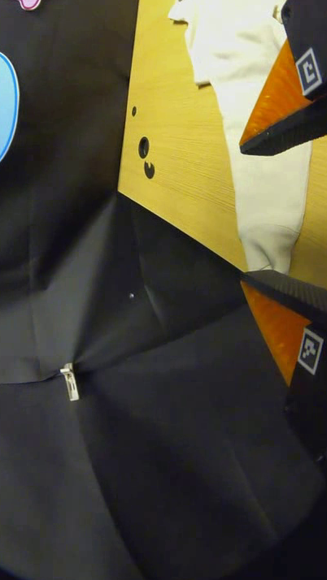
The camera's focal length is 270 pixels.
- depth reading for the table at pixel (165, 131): 46.5 cm
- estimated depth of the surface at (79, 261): 64.8 cm
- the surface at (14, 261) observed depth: 53.5 cm
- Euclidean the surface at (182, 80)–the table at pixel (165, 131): 12.0 cm
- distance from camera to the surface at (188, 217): 45.8 cm
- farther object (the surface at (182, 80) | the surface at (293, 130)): the surface at (182, 80)
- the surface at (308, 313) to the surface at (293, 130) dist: 7.4 cm
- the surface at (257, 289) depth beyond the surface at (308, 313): 4.4 cm
